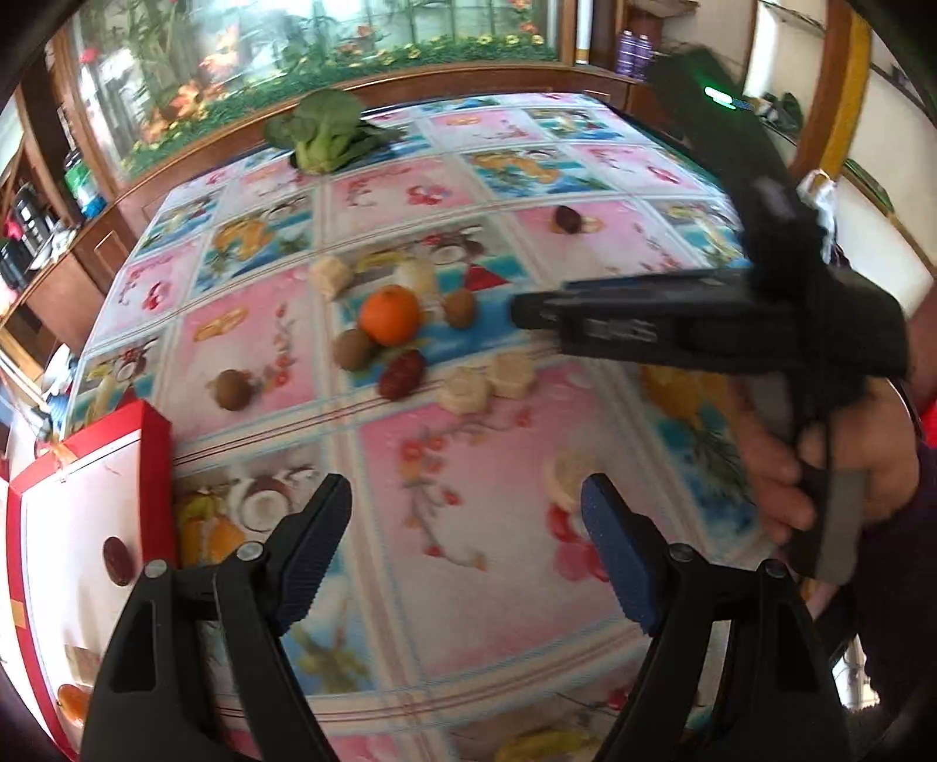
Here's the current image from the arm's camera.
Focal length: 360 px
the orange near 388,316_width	3.2 centimetres
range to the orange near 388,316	18.1 centimetres
